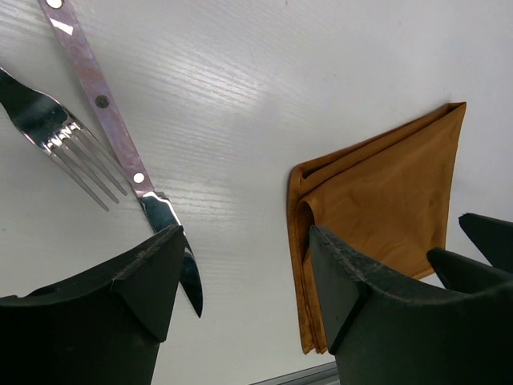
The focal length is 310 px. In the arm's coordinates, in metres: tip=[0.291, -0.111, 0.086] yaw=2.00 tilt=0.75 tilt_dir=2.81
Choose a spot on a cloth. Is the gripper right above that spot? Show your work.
Cloth: pixel (378, 192)
Where the gripper would land: (188, 186)
Offset right in the picture ≈ 0.201 m
Offset up in the picture ≈ -0.045 m
Picture right, in the arm's axes = (cos(yaw), sin(yaw)) = (cos(2.00), sin(2.00)) = (-0.416, 0.909)
Picture up, in the arm's axes = (-sin(yaw), cos(yaw)) = (-0.909, -0.416)
Move = offset right × picture right + offset up × picture up = 0.201 × (-0.416, 0.909) + (-0.045) × (-0.909, -0.416) = (-0.043, 0.201) m
Target = tip + move = (0.291, -0.111) + (-0.043, 0.201) = (0.248, 0.090) m
Length of the move = √((-0.043)² + 0.201²) = 0.206 m
Lined up (within 0.02 m)? 0.206 ≥ 0.02, so no
